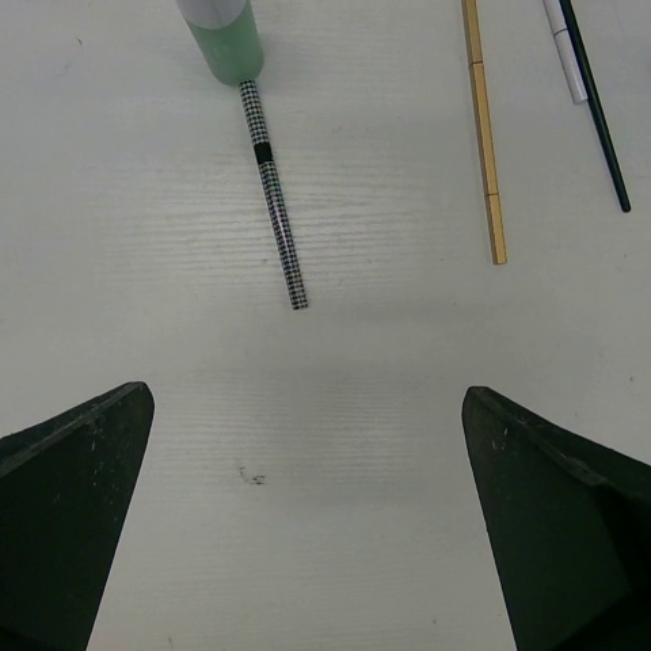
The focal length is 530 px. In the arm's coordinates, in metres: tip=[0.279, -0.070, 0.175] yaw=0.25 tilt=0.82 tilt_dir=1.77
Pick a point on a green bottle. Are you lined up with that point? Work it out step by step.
Green bottle: pixel (221, 34)
Going straight down, the gripper lands at: (303, 346)
Error right in the picture ≈ -0.037 m
Error up in the picture ≈ 0.144 m
Picture right, in the arm's axes = (cos(yaw), sin(yaw)) = (cos(0.25), sin(0.25)) = (0.969, 0.247)
Picture up, in the arm's axes = (-sin(yaw), cos(yaw)) = (-0.247, 0.969)
Move = error right × picture right + error up × picture up = -0.037 × (0.969, 0.247) + 0.144 × (-0.247, 0.969) = (-0.071, 0.130) m
Goal = tip + move = (0.279, -0.070) + (-0.071, 0.130) = (0.208, 0.060) m
Length of the move = √((-0.071)² + 0.130²) = 0.148 m
Lined up (within 0.02 m)? 0.148 ≥ 0.02, so no
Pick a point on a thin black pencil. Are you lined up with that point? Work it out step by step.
Thin black pencil: pixel (598, 109)
Going straight down, the gripper lands at: (303, 346)
Error right in the picture ≈ 0.168 m
Error up in the picture ≈ 0.136 m
Picture right, in the arm's axes = (cos(yaw), sin(yaw)) = (cos(0.25), sin(0.25)) = (0.969, 0.247)
Picture up, in the arm's axes = (-sin(yaw), cos(yaw)) = (-0.247, 0.969)
Move = error right × picture right + error up × picture up = 0.168 × (0.969, 0.247) + 0.136 × (-0.247, 0.969) = (0.129, 0.173) m
Goal = tip + move = (0.279, -0.070) + (0.129, 0.173) = (0.408, 0.103) m
Length of the move = √(0.129² + 0.173²) = 0.216 m
Lined up (within 0.02 m)? 0.216 ≥ 0.02, so no
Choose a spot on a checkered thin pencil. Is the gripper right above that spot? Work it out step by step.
Checkered thin pencil: pixel (274, 190)
Going straight down, the gripper lands at: (303, 346)
Error right in the picture ≈ -0.016 m
Error up in the picture ≈ 0.088 m
Picture right, in the arm's axes = (cos(yaw), sin(yaw)) = (cos(0.25), sin(0.25)) = (0.969, 0.247)
Picture up, in the arm's axes = (-sin(yaw), cos(yaw)) = (-0.247, 0.969)
Move = error right × picture right + error up × picture up = -0.016 × (0.969, 0.247) + 0.088 × (-0.247, 0.969) = (-0.037, 0.081) m
Goal = tip + move = (0.279, -0.070) + (-0.037, 0.081) = (0.242, 0.011) m
Length of the move = √((-0.037)² + 0.081²) = 0.089 m
Lined up (within 0.02 m)? 0.089 ≥ 0.02, so no
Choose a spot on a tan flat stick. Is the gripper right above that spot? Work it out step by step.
Tan flat stick: pixel (483, 134)
Going straight down, the gripper lands at: (303, 346)
Error right in the picture ≈ 0.101 m
Error up in the picture ≈ 0.121 m
Picture right, in the arm's axes = (cos(yaw), sin(yaw)) = (cos(0.25), sin(0.25)) = (0.969, 0.247)
Picture up, in the arm's axes = (-sin(yaw), cos(yaw)) = (-0.247, 0.969)
Move = error right × picture right + error up × picture up = 0.101 × (0.969, 0.247) + 0.121 × (-0.247, 0.969) = (0.068, 0.142) m
Goal = tip + move = (0.279, -0.070) + (0.068, 0.142) = (0.347, 0.072) m
Length of the move = √(0.068² + 0.142²) = 0.157 m
Lined up (within 0.02 m)? 0.157 ≥ 0.02, so no
